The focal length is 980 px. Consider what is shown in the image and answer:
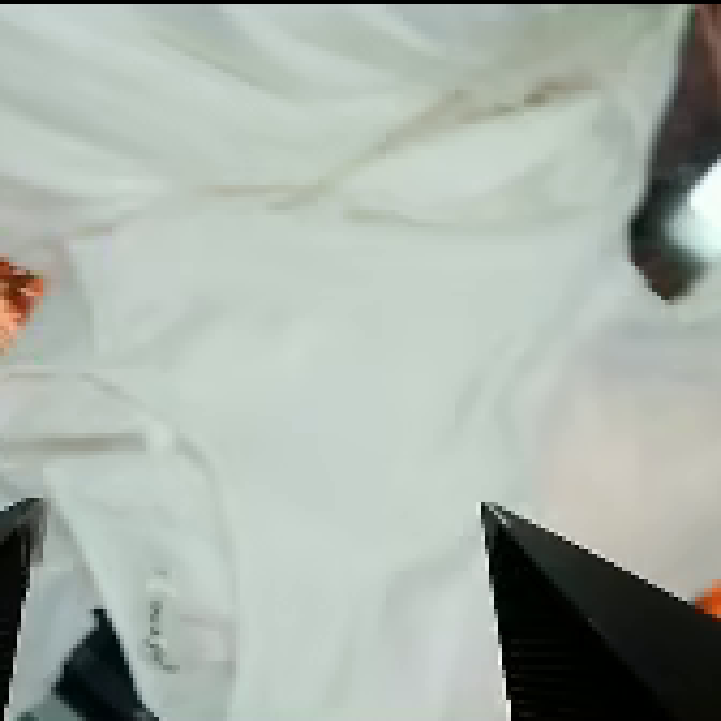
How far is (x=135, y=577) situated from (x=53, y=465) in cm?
5.7

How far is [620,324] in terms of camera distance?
0.39 meters

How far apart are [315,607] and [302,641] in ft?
0.05

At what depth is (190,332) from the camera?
393 millimetres

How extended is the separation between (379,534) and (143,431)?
104mm

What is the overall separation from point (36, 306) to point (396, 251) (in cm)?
15.8

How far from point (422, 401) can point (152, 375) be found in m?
0.11

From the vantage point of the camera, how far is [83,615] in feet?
1.35

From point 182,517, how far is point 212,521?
13 millimetres

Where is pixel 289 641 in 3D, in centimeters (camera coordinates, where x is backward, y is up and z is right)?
(-39.4, -11.4, -2.8)

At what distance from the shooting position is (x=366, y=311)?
0.40 meters

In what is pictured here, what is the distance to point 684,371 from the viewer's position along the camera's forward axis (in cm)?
39.1

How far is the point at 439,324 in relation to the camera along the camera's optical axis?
0.40 meters

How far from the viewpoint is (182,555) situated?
0.39 meters

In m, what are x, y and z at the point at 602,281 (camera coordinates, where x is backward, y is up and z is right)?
(-0.391, 0.030, 0.092)

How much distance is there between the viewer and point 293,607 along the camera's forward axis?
1.291 feet

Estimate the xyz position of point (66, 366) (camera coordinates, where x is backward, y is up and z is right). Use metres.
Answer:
(-0.399, -0.002, -0.122)

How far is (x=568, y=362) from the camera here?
397 mm
